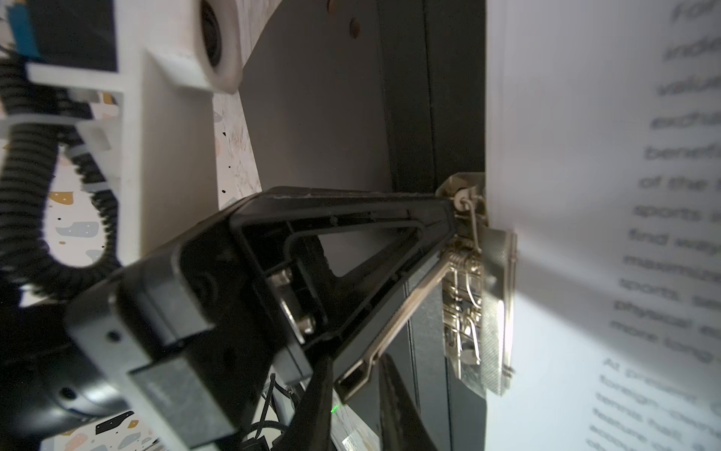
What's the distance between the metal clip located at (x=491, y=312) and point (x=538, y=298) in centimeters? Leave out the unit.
1.9
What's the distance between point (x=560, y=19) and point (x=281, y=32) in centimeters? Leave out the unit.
16.6
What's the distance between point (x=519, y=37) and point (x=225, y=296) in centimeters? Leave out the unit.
10.9
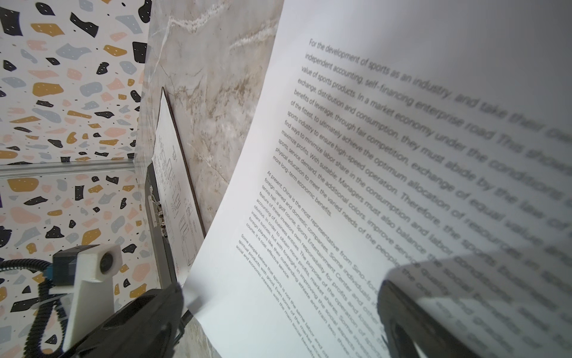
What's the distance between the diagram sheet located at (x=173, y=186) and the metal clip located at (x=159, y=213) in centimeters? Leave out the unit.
13.7
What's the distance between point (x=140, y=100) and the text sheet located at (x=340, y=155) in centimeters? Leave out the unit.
70.6
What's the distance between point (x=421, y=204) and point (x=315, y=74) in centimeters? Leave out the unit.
8.2
